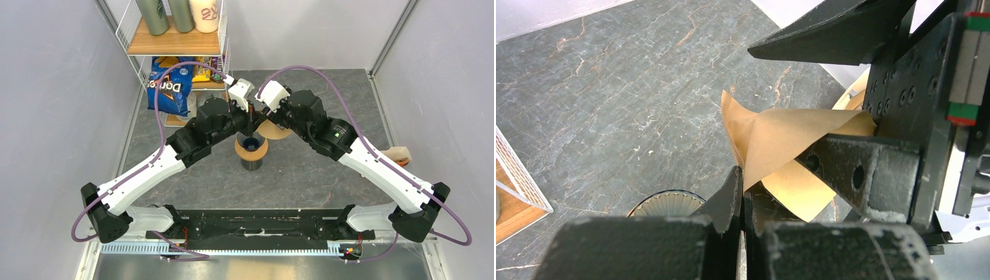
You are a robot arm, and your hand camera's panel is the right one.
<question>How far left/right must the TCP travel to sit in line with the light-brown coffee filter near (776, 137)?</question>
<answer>1.7 centimeters to the right</answer>
